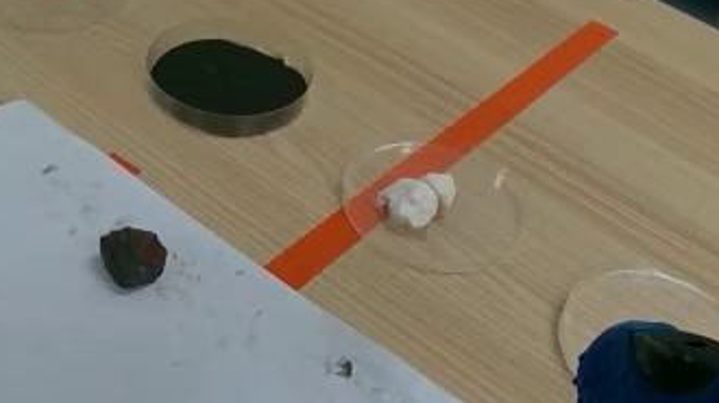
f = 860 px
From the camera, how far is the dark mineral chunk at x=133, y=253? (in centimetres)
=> 35.5 cm
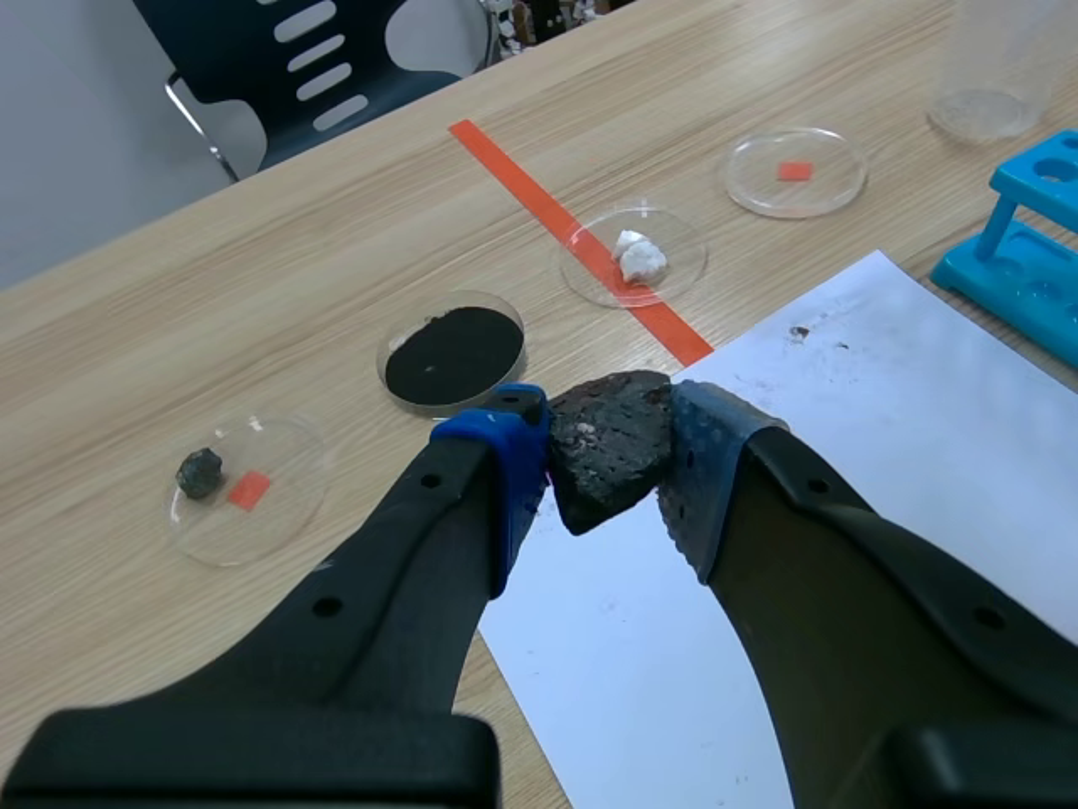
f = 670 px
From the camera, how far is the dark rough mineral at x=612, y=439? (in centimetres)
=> 13.5 cm
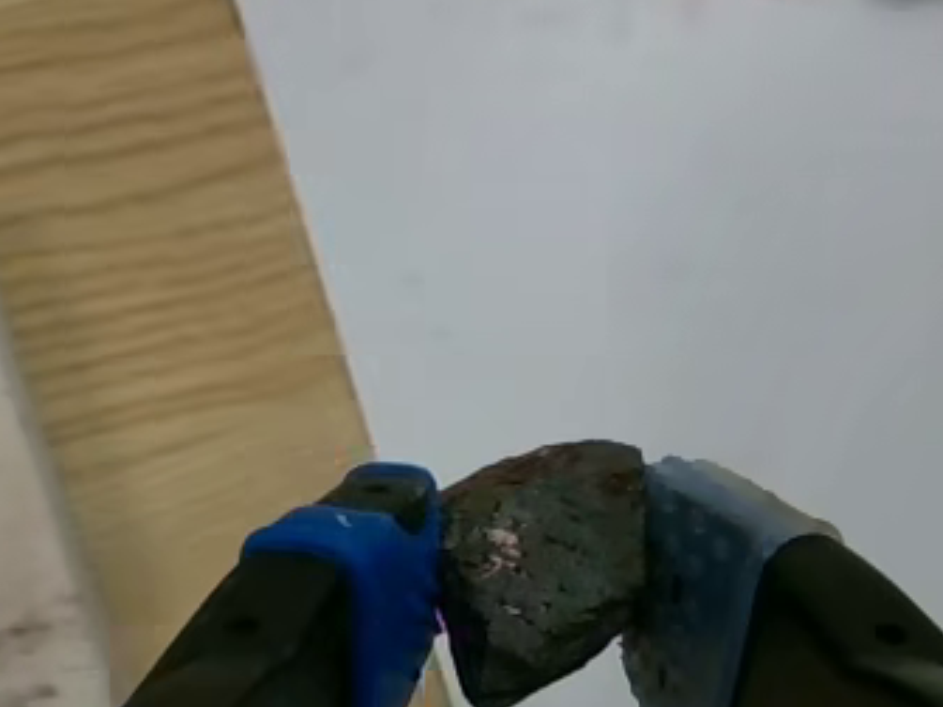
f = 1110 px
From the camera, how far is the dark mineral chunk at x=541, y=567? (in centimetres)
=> 12.7 cm
